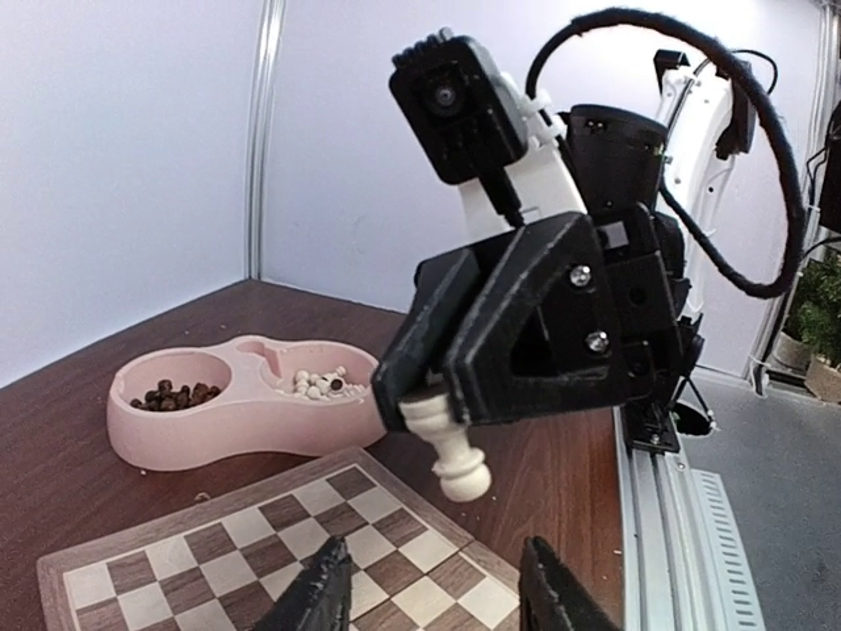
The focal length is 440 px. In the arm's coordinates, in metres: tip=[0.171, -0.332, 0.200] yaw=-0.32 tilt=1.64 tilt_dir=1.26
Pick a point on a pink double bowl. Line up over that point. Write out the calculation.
Pink double bowl: at (258, 414)
Where the gripper would land: below the image
Gap right in the image ≈ -0.151 m
Gap up in the image ≈ 0.258 m
Image right, in the arm's axes = (cos(yaw), sin(yaw)) = (cos(-0.32), sin(-0.32)) = (0.949, -0.315)
Image up, in the arm's axes = (-sin(yaw), cos(yaw)) = (0.315, 0.949)
Move = gap right × image right + gap up × image up = -0.151 × (0.949, -0.315) + 0.258 × (0.315, 0.949) = (-0.062, 0.292) m
Target = tip + move = (0.171, -0.332) + (-0.062, 0.292) = (0.109, -0.040) m
Distance to move = √((-0.062)² + 0.292²) = 0.299 m
Lined up to begin with (within 0.02 m)? 0.299 ≥ 0.02, so no
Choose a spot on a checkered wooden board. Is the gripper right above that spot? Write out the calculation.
Checkered wooden board: at (208, 575)
Where the gripper would land: below the image
Gap right in the image ≈ -0.130 m
Gap up in the image ≈ 0.090 m
Image right, in the arm's axes = (cos(yaw), sin(yaw)) = (cos(-0.32), sin(-0.32)) = (0.949, -0.315)
Image up, in the arm's axes = (-sin(yaw), cos(yaw)) = (0.315, 0.949)
Move = gap right × image right + gap up × image up = -0.130 × (0.949, -0.315) + 0.090 × (0.315, 0.949) = (-0.095, 0.126) m
Target = tip + move = (0.171, -0.332) + (-0.095, 0.126) = (0.076, -0.206) m
Distance to move = √((-0.095)² + 0.126²) = 0.158 m
Lined up (within 0.02 m)? 0.158 ≥ 0.02, so no
